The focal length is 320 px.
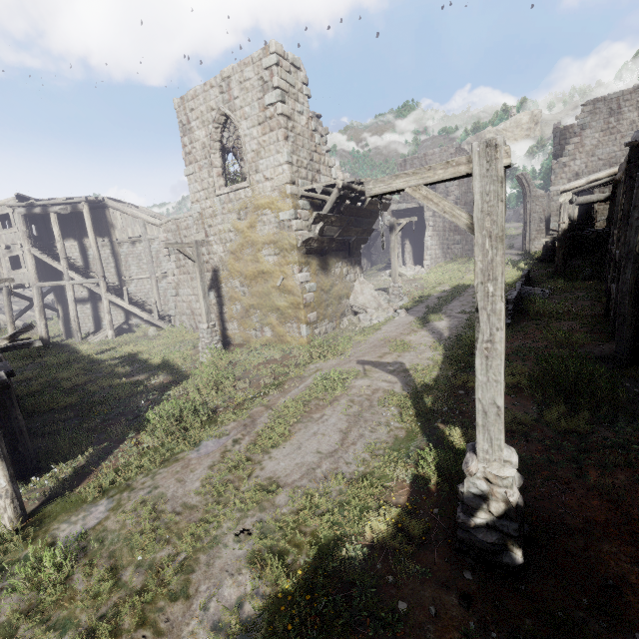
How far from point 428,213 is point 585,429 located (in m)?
24.8

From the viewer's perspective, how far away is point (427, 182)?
142 inches

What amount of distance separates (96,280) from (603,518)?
27401 mm

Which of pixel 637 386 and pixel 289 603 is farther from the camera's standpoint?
pixel 637 386

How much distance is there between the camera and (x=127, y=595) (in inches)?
148

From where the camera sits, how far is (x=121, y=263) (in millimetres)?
24672

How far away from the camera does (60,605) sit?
3.92 metres

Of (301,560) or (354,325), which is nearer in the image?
(301,560)

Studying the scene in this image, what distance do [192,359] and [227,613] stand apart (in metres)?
12.7

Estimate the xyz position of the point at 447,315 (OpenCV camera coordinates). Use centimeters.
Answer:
(583, -20, 1452)

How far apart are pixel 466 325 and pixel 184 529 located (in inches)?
441

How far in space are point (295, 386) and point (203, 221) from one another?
10108mm

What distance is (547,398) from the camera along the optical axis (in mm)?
7285

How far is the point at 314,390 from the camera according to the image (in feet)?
29.1

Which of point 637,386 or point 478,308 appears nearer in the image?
point 478,308

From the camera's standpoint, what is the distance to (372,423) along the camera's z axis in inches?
274

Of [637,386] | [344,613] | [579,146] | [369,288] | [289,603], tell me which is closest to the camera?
[344,613]

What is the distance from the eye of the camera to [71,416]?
10258 millimetres

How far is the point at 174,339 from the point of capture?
19.2 meters

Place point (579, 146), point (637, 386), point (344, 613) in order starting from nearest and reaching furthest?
point (344, 613), point (637, 386), point (579, 146)

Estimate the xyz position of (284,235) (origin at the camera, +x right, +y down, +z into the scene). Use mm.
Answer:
(-1423, -3387, 12828)

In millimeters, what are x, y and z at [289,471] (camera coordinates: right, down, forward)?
(-549, 2746, 5762)

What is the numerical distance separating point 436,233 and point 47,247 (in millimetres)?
31593
